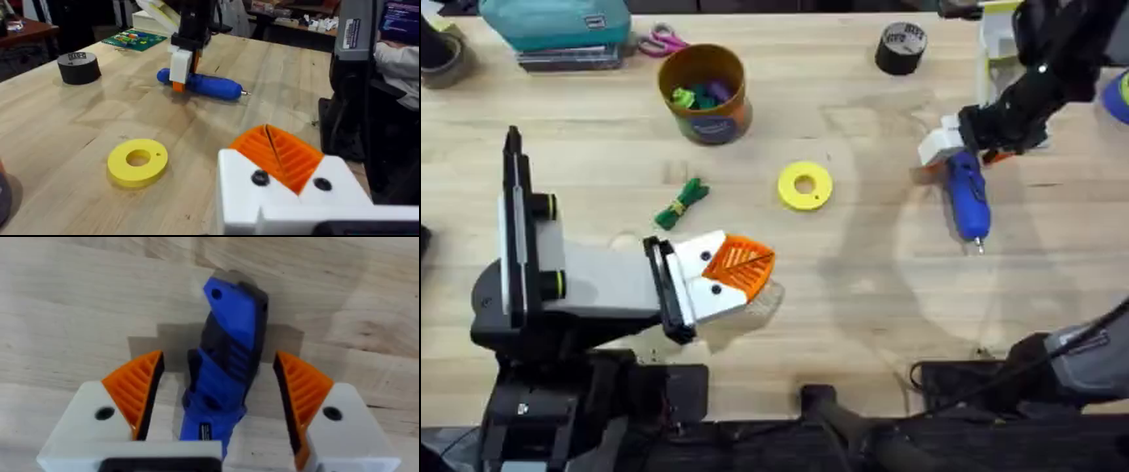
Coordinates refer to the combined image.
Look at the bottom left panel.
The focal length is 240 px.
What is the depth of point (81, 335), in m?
0.207
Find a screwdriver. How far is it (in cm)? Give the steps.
Pixel: (225, 367)
Opposite edges: (187, 355), (257, 372)
Size in pixels = √((257 − 187)² + (372 − 355)²) = 72 px
Actual size ≈ 5.6 cm
Distance from the camera = focal length × actual size ÷ size in pixels = 240 × 5.6 ÷ 72 = 18.7 cm
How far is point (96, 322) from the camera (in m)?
0.202
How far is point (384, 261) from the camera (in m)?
0.176
